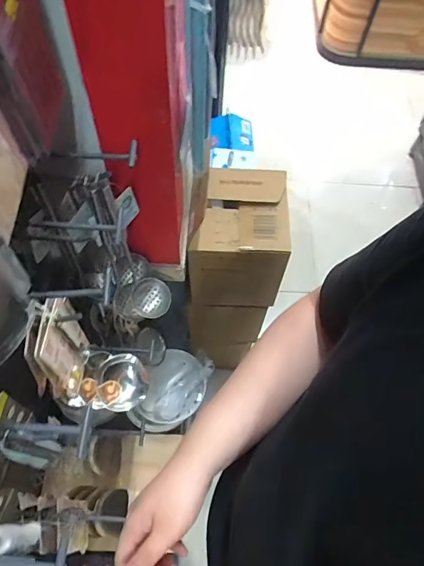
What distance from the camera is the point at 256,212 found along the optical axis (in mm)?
895

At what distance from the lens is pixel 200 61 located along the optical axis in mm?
649

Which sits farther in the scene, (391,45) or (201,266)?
(391,45)

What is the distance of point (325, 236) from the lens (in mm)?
1871

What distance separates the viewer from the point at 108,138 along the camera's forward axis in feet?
2.252

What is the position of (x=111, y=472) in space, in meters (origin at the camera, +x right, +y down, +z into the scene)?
(-0.214, 0.405, 0.907)

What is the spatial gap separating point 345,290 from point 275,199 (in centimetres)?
49.6

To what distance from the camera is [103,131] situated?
0.680 m

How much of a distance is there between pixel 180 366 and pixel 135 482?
34.0cm

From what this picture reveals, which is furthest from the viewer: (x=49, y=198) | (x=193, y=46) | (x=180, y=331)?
(x=180, y=331)

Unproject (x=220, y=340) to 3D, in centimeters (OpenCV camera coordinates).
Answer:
(2.5, 17.4, 128.5)

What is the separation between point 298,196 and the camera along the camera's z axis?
5.959 feet

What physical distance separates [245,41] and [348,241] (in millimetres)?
1033

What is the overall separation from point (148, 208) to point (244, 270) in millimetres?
250

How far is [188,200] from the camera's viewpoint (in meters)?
0.831

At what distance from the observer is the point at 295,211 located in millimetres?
1838

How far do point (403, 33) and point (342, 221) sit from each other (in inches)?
34.45

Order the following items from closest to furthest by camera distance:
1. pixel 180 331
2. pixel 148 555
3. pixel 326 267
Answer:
pixel 148 555, pixel 180 331, pixel 326 267

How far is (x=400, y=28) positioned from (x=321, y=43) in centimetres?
34.8

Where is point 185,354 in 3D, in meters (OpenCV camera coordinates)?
(-0.081, 0.214, 1.282)

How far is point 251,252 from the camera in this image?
864 millimetres

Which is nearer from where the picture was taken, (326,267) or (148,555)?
(148,555)

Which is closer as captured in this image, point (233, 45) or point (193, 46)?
point (193, 46)
